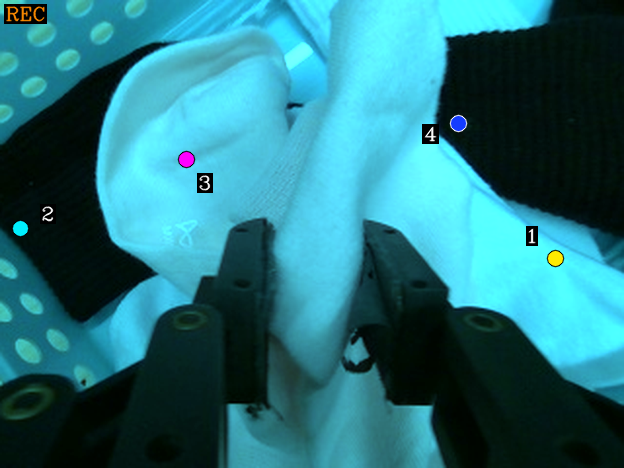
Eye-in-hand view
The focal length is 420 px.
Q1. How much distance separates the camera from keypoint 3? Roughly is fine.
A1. around 120 mm

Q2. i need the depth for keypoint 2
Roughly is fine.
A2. around 144 mm

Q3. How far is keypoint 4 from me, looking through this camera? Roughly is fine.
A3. around 132 mm

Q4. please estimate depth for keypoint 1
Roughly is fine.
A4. around 127 mm

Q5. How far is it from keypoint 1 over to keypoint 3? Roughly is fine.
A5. around 110 mm

